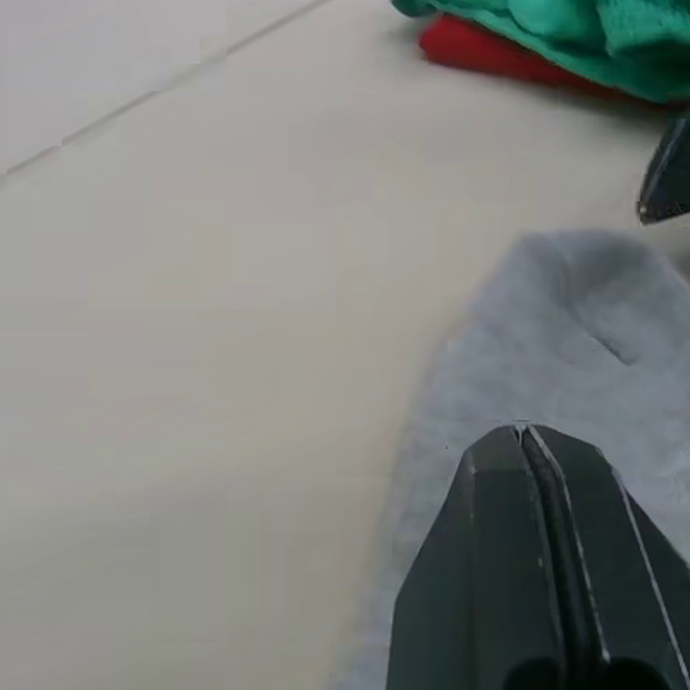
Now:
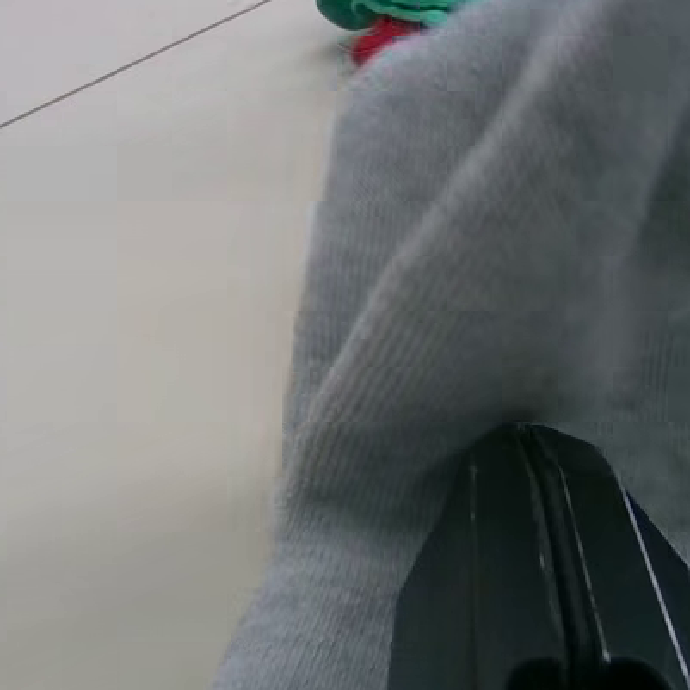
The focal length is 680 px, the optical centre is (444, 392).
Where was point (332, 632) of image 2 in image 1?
[460, 367]
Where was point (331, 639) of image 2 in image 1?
[460, 369]
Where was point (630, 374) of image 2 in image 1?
[613, 261]
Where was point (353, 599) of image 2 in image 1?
[469, 355]
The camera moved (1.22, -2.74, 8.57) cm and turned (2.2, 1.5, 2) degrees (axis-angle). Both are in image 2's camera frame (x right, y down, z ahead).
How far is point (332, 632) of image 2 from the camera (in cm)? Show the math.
Same point in image 1: (460, 367)
Lens distortion: small
With the camera's turn undone = (460, 367) rotated by (-2.2, -1.5, -2) degrees = (442, 393)
Shift in y = 393 − 632 = -239 px
Pixels from centre = 393 − 392 = 1 px
Depth = (focal length × move down − pixels from centre × move ahead) ÷ shift = (680 × (-2.74) − 1 × 8.57) ÷ (-239) = (-1863.2 − 8.57) ÷ (-239) = -1871.77 ÷ (-239) = 7.8 cm
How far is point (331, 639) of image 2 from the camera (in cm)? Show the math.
Same point in image 1: (460, 369)
Lens distortion: small
With the camera's turn undone = (460, 369) rotated by (-2.2, -1.5, -2) degrees = (442, 395)
Shift in y = 395 − 639 = -244 px
Pixels from centre = 395 − 392 = 3 px
Depth = (focal length × move down − pixels from centre × move ahead) ÷ shift = (680 × (-2.74) − 3 × 8.57) ÷ (-244) = (-1863.2 − 25.71) ÷ (-244) = -1888.91 ÷ (-244) = 7.7 cm
